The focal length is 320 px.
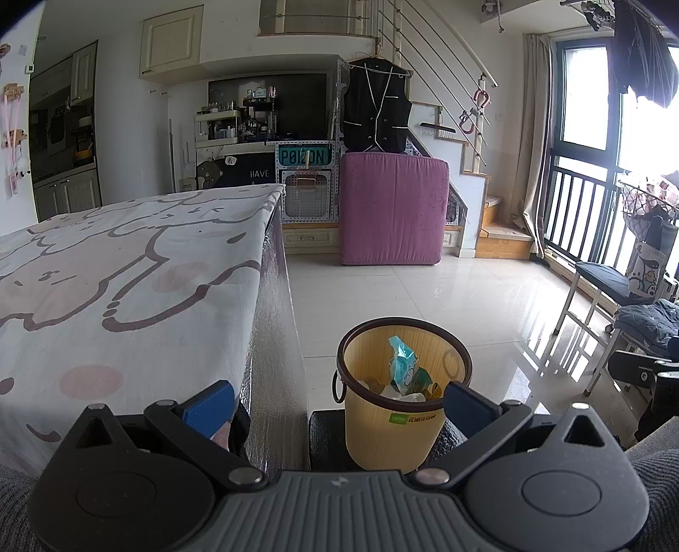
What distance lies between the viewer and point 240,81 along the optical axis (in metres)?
1.937

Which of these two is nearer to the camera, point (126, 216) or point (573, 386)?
point (126, 216)

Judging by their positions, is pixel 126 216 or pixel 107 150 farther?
pixel 107 150

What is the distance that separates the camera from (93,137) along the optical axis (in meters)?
1.614

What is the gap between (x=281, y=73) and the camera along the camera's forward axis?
1.948 metres

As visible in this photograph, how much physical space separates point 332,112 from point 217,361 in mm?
2161

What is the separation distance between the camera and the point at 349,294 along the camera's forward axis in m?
1.818

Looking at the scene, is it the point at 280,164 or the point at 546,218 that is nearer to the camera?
the point at 280,164

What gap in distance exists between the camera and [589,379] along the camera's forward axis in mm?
1170

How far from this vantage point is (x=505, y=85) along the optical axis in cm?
203.5

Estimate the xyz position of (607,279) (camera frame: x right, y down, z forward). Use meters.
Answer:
(1.357, -0.150, 1.174)

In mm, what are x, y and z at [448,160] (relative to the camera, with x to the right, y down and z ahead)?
(784, -1071, 2009)

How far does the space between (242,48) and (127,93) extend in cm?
91.1

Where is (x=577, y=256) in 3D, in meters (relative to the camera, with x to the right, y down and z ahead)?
(1.985, -0.441, 2.066)

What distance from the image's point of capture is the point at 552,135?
204.8 centimetres

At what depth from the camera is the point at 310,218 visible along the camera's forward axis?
2171 millimetres

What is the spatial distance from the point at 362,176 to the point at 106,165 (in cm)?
194.8

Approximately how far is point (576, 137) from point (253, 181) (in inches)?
107.29

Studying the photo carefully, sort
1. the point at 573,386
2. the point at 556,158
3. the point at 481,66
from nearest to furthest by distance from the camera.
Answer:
the point at 573,386 → the point at 481,66 → the point at 556,158

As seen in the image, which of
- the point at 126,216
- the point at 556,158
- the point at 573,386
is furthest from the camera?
the point at 556,158

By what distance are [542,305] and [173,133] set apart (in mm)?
3092

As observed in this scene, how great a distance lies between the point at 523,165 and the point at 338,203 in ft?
5.916

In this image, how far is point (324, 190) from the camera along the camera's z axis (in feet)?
6.776
